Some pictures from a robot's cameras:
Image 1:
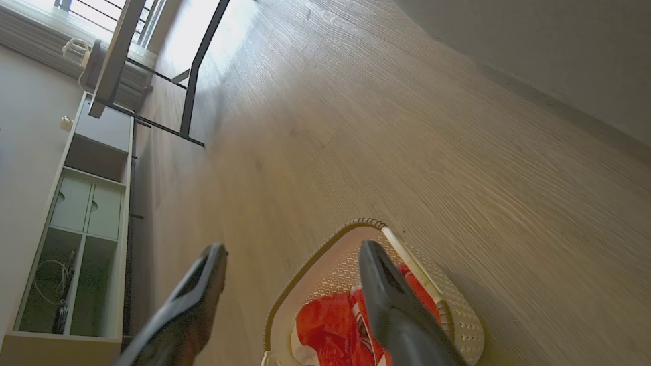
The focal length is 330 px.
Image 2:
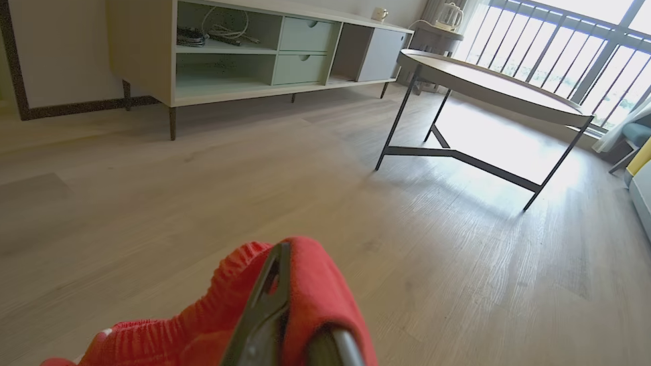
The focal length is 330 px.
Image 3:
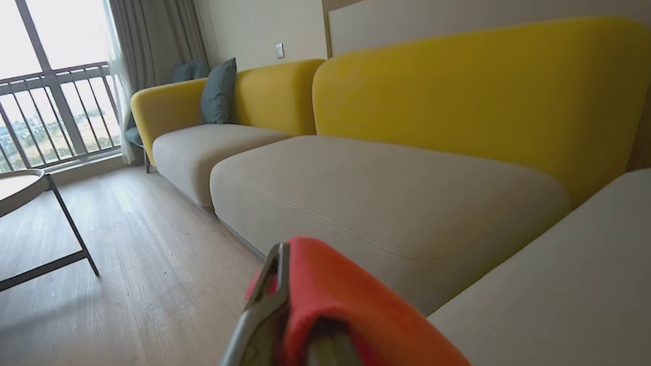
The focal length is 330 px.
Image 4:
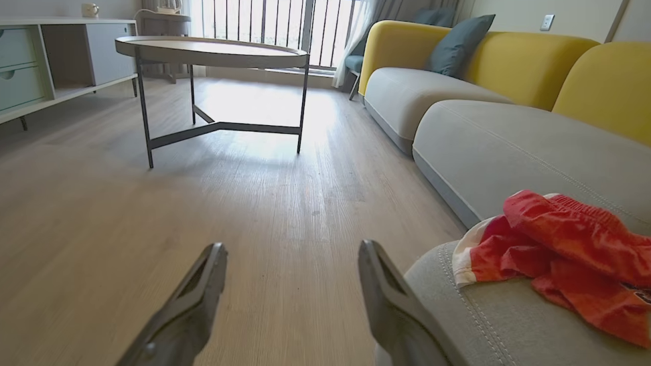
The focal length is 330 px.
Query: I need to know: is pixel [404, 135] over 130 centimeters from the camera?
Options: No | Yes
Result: Yes
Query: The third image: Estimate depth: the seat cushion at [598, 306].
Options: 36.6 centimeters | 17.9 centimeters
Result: 36.6 centimeters
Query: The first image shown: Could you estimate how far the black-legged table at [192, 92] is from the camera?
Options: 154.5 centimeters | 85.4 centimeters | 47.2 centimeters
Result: 154.5 centimeters
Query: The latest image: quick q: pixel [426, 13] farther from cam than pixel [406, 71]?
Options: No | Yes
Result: Yes
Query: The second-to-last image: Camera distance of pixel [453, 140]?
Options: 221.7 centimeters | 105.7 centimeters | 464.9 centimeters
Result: 105.7 centimeters
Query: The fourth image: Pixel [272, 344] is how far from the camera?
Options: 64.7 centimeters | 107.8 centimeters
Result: 64.7 centimeters
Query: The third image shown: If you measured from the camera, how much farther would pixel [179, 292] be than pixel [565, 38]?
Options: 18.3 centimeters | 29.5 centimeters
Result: 29.5 centimeters
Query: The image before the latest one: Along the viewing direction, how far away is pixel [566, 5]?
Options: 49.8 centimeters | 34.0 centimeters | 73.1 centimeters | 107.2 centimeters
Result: 107.2 centimeters
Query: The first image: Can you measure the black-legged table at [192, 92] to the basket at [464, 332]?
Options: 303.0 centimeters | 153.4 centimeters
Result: 153.4 centimeters
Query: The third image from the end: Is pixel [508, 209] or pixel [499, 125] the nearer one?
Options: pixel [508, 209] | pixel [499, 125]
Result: pixel [508, 209]
